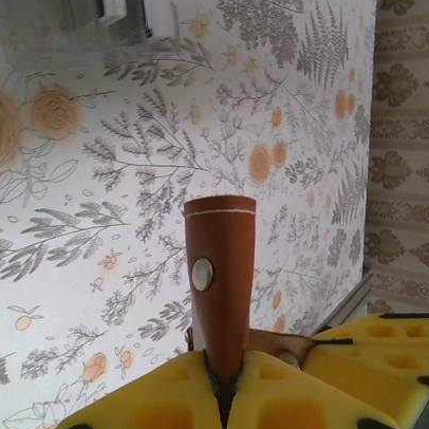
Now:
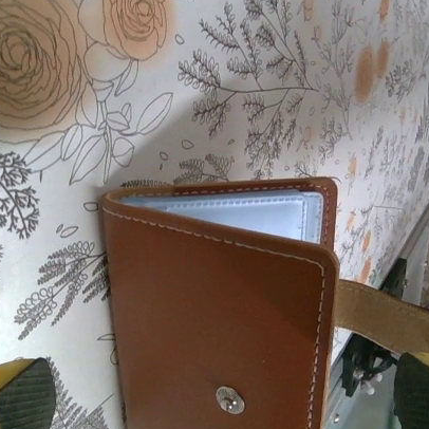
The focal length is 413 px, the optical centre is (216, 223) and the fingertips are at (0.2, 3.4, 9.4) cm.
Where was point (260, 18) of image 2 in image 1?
[151, 120]
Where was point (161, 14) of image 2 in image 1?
[72, 115]
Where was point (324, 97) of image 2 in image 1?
[216, 176]
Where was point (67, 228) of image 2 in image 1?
out of view
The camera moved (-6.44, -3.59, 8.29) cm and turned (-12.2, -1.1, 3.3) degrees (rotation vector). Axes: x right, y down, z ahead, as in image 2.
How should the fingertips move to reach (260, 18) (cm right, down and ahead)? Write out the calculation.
In image 1: (151, 120)
Lens distortion: small
Corrected for the turn = (151, 120) rotated by (12.2, 1.1, -3.3) degrees = (145, 24)
Parallax in x = 145 - 260 = -115 px
Pixels from centre = 145 - 216 = -71 px
Depth = (focal length * move right - pixels from centre * move ahead) / parallax = (413 * (-6.44) - (-71) * 8.29) / (-115) = (-2659.72 - (-588.59)) / (-115) = -2071.13 / (-115) = 18.0 cm
Right of the camera = (x - centre x) * depth / focal length = (260 - 216) * 18.0 / 413 = 1.9 cm
Down from the camera = (y - centre y) * depth / focal length = (18 - 223) * 18.0 / 413 = -8.9 cm
From the fingertips = (right, down, depth) - fingertips = (1.9, -8.9, 18.0) - (0.2, 3.4, 9.4) = (1.7, -12.3, 8.6) cm
Between the fingers? no
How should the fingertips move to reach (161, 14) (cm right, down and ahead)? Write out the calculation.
In image 1: (72, 115)
Lens distortion: small
Corrected for the turn = (72, 115) rotated by (12.2, 1.1, -3.3) degrees = (60, 24)
Parallax in x = 60 - 161 = -101 px
Pixels from centre = 60 - 216 = -156 px
Depth = (focal length * move right - pixels from centre * move ahead) / parallax = (413 * (-6.44) - (-156) * 8.29) / (-101) = (-2659.72 - (-1293.24)) / (-101) = -1366.48 / (-101) = 13.5 cm
Right of the camera = (x - centre x) * depth / focal length = (161 - 216) * 13.5 / 413 = -1.8 cm
Down from the camera = (y - centre y) * depth / focal length = (14 - 223) * 13.5 / 413 = -6.8 cm
From the fingertips = (right, down, depth) - fingertips = (-1.8, -6.8, 13.5) - (0.2, 3.4, 9.4) = (-2.0, -10.2, 4.1) cm
Between the fingers? no
